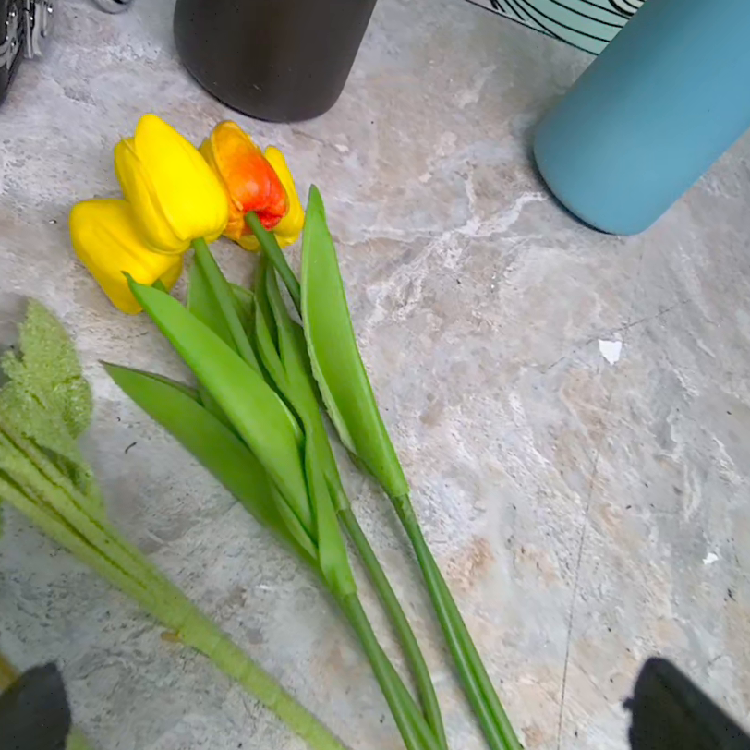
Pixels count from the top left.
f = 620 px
Width-wise, the yellow tulip bud seen at (171, 185) comes in at 32 mm.
